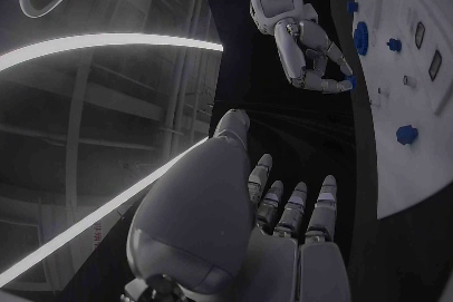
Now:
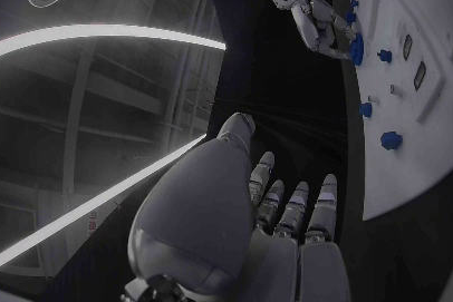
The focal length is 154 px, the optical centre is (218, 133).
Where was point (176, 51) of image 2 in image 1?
[174, 56]
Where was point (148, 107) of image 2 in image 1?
[148, 114]
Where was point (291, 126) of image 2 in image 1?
[294, 123]
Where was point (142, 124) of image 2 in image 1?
[142, 131]
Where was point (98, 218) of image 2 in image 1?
[103, 230]
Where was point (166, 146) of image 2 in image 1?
[168, 152]
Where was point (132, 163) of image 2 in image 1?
[134, 171]
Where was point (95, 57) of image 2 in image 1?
[92, 67]
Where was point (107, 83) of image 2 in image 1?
[106, 92]
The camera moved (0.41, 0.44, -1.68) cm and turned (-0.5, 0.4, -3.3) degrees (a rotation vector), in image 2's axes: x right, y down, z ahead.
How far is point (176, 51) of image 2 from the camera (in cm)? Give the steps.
Match in image 1: (174, 56)
Lens distortion: too large to triangulate
Depth by eye ≈ 254.5 cm
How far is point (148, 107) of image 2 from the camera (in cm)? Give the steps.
Match in image 1: (148, 114)
Lens distortion: small
Without the rotation = (148, 114) rotated by (0.5, -0.4, 3.3) degrees = (148, 109)
Shift in y = 109 - 107 = 2 px, too small to triangulate
Depth by eye ≈ 217.0 cm
